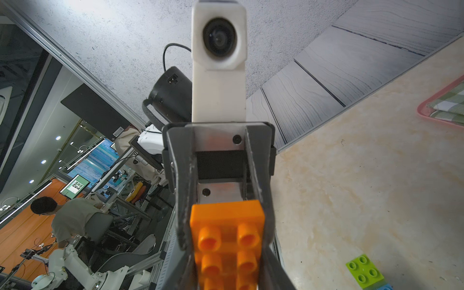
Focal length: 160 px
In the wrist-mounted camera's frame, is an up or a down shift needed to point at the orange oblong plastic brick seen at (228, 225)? up
